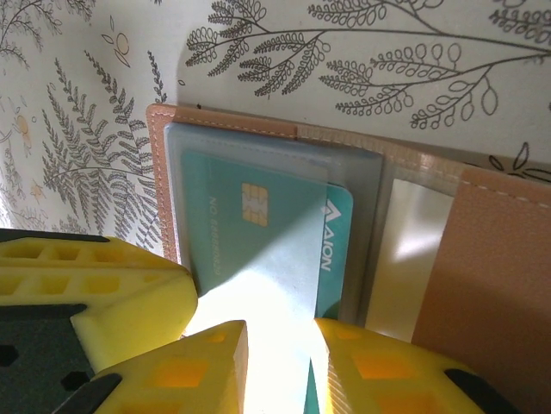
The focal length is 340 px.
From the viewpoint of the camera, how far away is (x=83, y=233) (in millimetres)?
199

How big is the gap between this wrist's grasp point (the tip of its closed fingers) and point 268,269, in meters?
0.02

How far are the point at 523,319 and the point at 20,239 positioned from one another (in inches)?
5.51

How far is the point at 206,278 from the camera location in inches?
4.48

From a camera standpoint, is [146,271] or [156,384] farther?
[146,271]

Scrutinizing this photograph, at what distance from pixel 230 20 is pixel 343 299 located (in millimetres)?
82

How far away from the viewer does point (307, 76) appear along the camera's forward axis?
0.278ft

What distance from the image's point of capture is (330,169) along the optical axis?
74mm

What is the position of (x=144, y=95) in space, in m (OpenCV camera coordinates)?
(-0.050, -0.042, 0.125)

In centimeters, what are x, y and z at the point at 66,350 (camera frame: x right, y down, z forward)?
(-5.2, 3.5, 8.1)

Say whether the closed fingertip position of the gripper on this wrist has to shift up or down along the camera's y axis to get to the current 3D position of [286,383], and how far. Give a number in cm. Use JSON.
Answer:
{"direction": "down", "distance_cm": 2.1}

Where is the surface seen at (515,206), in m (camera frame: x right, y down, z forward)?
(0.039, 0.000, 0.055)

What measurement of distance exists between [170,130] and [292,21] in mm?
48

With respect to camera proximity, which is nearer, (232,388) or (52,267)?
(232,388)

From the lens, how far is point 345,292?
0.09 meters

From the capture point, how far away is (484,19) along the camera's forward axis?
0.06 meters

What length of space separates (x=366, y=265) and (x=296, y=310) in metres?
0.02

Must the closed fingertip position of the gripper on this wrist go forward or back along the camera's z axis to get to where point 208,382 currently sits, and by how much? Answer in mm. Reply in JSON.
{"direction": "back", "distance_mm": 33}

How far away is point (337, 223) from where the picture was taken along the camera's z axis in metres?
0.08

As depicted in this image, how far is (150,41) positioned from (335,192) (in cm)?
8.7

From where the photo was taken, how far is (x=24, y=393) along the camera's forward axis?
3.16 inches

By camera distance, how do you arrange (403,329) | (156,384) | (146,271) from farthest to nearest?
(146,271) → (403,329) → (156,384)

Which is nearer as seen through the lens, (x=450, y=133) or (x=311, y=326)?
(x=450, y=133)

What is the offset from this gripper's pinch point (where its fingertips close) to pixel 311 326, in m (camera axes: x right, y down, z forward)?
(0.008, -0.003, -0.002)

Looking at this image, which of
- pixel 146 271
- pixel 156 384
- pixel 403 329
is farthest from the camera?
pixel 146 271

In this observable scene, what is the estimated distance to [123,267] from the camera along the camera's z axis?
10.5 cm

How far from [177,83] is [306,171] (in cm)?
6.3
